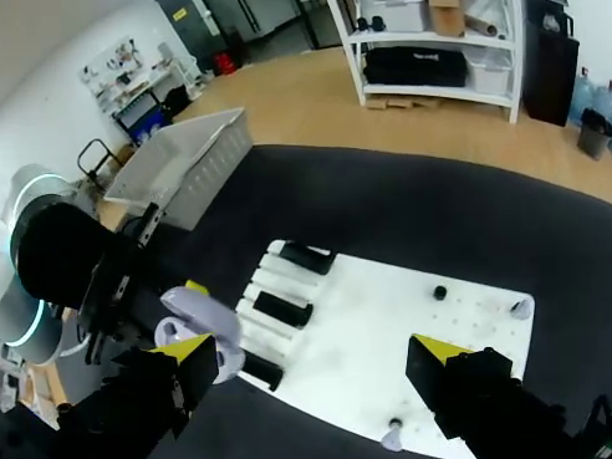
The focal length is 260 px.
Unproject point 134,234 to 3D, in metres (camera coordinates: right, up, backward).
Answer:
(-0.126, -0.002, -0.164)

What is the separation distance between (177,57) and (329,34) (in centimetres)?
267.3

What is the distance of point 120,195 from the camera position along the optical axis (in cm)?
52.7

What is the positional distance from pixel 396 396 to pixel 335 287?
0.121 metres

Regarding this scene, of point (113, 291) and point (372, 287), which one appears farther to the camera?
point (372, 287)

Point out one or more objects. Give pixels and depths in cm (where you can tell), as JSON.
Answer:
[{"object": "board", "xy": [378, 342], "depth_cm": 20.9}, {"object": "case", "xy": [199, 330]}]

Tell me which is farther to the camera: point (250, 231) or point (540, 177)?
point (540, 177)

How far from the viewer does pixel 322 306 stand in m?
0.248

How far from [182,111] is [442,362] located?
444.1 cm

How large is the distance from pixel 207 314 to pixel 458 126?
70.23 inches

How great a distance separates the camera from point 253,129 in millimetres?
2153

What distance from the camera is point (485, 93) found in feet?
4.182

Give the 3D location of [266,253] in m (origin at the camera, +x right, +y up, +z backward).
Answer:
(-0.048, -0.028, -0.318)

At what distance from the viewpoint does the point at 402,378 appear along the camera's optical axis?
0.183 metres

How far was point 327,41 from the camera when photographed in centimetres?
295.8

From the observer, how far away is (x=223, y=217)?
1.281ft

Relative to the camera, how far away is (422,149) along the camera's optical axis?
4.512ft
